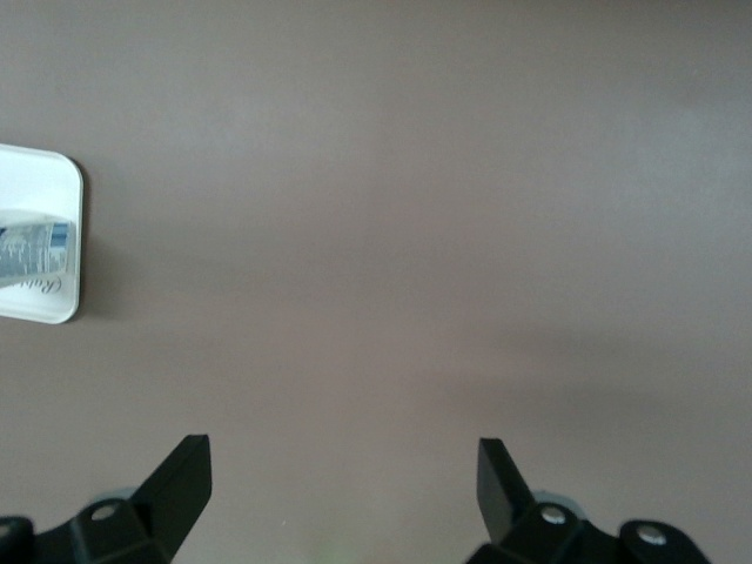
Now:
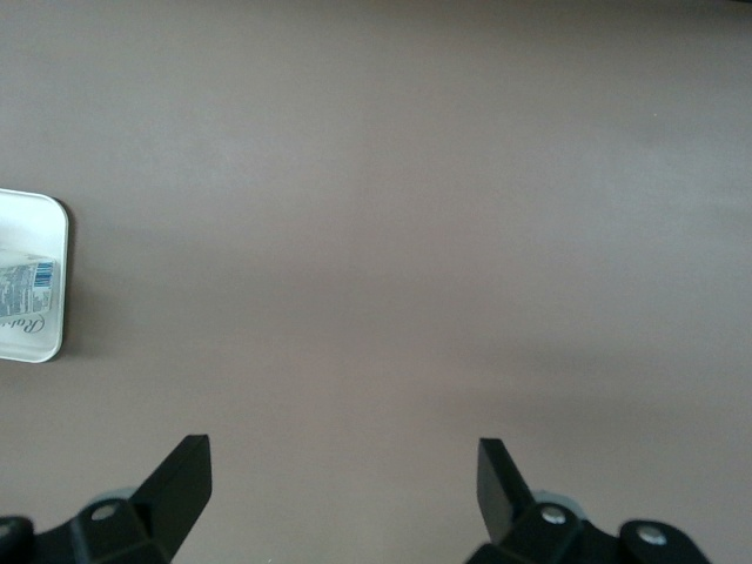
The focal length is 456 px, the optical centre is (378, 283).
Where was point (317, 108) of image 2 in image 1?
[336, 64]
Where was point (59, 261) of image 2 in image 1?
[74, 222]
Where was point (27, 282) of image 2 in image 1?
[43, 242]
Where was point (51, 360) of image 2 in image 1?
[68, 321]
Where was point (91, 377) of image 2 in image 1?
[107, 339]
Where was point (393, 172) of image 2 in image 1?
[413, 132]
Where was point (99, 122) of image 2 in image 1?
[112, 79]
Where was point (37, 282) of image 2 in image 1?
[52, 243]
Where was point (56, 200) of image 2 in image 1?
[71, 159]
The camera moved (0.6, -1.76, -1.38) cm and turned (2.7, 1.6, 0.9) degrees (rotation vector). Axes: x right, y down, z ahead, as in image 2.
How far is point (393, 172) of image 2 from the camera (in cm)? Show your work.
In image 1: (413, 132)
Lens distortion: small
With the camera's turn undone = (413, 132) rotated by (-2.7, -1.6, -0.9) degrees = (398, 155)
Parallax in y = 155 − 172 = -17 px
Pixels from centre = 155 − 283 = -128 px
Depth = (focal length × move down − pixels from centre × move ahead) / parallax = (456 × (-1.76) − (-128) × (-1.38)) / (-17) = (-802.56 − 176.64) / (-17) = -979.2 / (-17) = 57.6 cm
